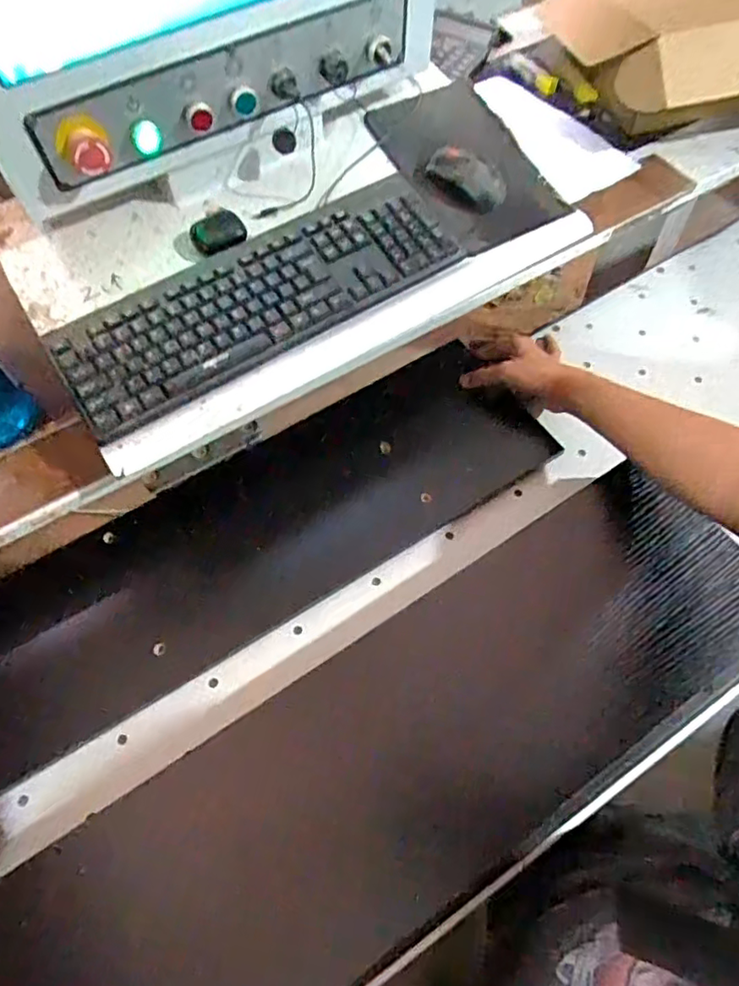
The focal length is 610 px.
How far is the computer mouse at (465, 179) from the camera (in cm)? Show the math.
Edge pixels: (433, 154), (502, 202)
True size ~ 9.9 cm
Size in pixels = sqrt((502 - 433)**2 + (202 - 154)**2) = 84 px
Depth = focal length * true size / size in pixels = 610 * 9.9 / 84 = 71.9 cm
